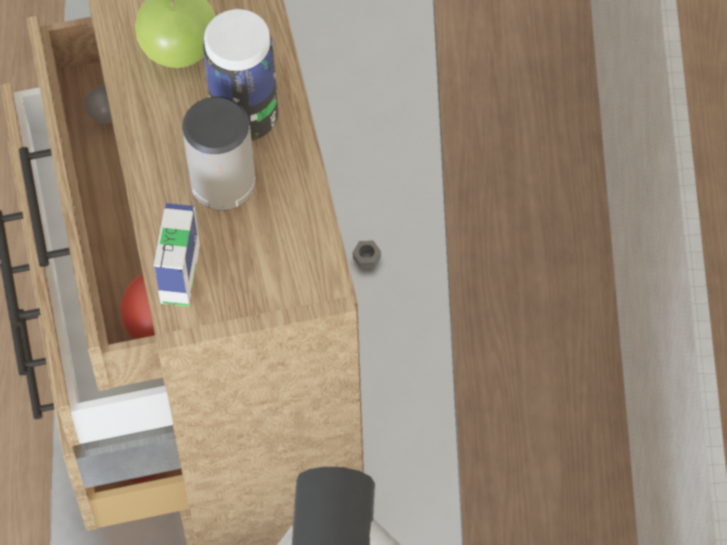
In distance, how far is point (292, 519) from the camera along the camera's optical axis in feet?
9.702

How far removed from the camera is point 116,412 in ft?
8.752

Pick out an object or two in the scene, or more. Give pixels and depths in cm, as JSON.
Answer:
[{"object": "nut", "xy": [363, 261], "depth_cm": 322.0}, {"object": "box", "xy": [176, 254], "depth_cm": 245.3}]

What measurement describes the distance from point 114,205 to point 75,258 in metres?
0.153

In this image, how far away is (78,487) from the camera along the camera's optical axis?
2.810 meters

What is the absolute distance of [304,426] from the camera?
107.61 inches

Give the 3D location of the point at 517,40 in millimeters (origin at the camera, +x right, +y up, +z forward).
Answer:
(254, 383, 4157)

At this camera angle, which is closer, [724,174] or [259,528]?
[259,528]

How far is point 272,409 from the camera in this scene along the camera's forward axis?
8.779 ft

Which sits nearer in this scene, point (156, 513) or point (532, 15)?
point (156, 513)

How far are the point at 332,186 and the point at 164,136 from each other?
2.298 feet

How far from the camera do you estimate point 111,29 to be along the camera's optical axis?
267.3 cm

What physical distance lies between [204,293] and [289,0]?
98.3 centimetres

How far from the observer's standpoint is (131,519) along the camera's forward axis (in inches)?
115.23

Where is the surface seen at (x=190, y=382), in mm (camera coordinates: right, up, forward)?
(-177, -113, 2577)

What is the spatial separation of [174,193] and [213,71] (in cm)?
15.1

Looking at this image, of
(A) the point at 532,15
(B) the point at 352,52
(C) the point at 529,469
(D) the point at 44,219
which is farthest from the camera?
(A) the point at 532,15

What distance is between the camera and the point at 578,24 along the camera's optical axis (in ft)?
13.680
